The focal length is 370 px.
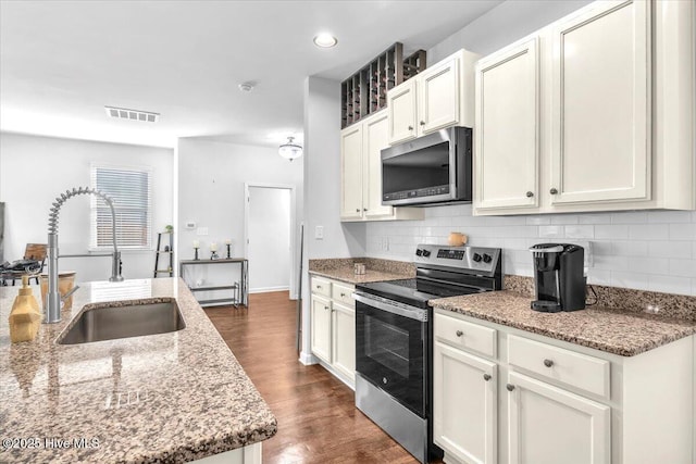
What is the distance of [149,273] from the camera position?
6391 mm

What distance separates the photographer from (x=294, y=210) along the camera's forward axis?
686cm

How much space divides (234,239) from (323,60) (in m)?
3.87

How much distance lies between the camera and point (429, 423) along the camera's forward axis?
198 centimetres

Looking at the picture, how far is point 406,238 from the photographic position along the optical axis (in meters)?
3.20

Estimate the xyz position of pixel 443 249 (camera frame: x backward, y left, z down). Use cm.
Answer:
(-265, -67, 12)

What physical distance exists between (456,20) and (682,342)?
223cm

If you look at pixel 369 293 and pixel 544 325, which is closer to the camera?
pixel 544 325

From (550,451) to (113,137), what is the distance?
6.53 m

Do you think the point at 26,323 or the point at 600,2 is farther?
the point at 600,2

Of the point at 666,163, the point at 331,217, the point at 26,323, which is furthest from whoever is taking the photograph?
the point at 331,217

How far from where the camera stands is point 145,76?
349cm

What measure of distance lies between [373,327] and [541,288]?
1047 mm

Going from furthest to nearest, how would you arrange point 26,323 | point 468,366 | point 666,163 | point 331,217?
1. point 331,217
2. point 468,366
3. point 666,163
4. point 26,323

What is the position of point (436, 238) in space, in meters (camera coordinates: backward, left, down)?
(-2.85, -0.68, 0.05)

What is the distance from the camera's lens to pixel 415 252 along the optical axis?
2873 millimetres

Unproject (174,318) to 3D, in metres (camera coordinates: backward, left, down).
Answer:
(-1.79, 0.83, 0.42)

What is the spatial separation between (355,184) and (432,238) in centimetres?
89

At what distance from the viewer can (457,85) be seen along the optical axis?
7.22ft

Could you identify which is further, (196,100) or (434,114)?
(196,100)

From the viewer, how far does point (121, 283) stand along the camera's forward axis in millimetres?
2273

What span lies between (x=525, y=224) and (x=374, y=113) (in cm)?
152

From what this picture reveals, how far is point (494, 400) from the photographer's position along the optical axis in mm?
1648
